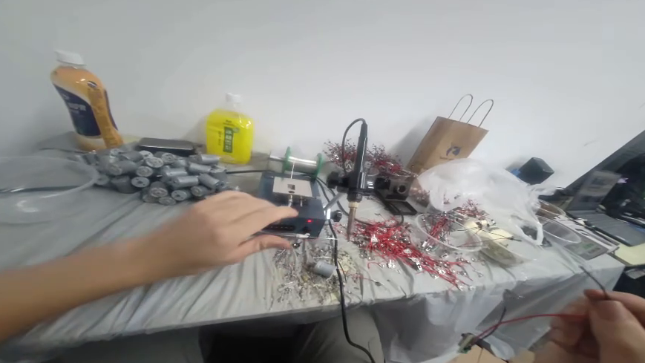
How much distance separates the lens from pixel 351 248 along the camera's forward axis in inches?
15.82

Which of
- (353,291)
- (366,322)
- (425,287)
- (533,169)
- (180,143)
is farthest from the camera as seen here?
(533,169)

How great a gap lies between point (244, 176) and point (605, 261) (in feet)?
3.469

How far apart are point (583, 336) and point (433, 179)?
1.449ft

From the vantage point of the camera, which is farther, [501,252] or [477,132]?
[477,132]

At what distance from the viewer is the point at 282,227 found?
1.249 ft

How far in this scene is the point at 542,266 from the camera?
0.479 m

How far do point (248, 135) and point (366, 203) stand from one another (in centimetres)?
35.5

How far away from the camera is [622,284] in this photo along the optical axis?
0.728 metres

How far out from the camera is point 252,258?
34.0 cm

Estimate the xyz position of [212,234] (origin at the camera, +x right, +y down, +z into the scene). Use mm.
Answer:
(-100, 65, 216)

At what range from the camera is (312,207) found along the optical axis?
0.398 metres

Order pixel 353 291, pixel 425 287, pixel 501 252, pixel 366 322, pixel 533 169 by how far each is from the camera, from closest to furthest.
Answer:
pixel 353 291 < pixel 425 287 < pixel 366 322 < pixel 501 252 < pixel 533 169

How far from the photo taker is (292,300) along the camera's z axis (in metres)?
0.281

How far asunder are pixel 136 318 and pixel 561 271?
2.712 feet

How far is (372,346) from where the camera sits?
351 mm

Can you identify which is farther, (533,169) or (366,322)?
(533,169)

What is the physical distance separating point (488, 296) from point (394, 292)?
233mm

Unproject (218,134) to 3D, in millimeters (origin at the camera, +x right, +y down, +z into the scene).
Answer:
(-235, -136, 593)

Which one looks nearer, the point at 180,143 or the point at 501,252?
the point at 501,252

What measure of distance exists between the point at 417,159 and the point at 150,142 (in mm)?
729

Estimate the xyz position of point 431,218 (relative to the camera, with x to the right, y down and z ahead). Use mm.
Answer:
(240, 109, 487)

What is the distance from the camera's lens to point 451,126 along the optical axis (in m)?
0.679
